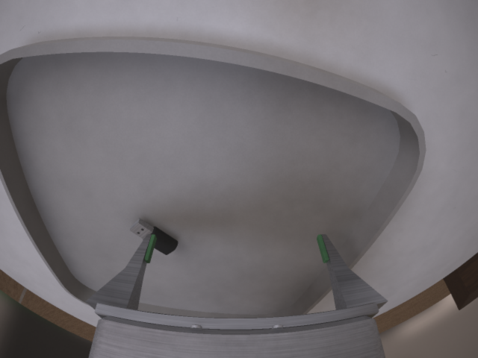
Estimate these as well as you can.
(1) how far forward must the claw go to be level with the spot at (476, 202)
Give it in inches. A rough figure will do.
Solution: About 1 in
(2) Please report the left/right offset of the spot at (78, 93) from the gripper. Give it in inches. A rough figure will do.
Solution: Left by 3 in
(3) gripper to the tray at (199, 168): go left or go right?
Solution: Left
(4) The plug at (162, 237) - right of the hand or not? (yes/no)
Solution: No
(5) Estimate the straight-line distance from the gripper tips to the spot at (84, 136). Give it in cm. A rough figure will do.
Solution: About 11 cm
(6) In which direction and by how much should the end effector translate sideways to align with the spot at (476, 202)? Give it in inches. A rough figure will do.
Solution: Right by 10 in
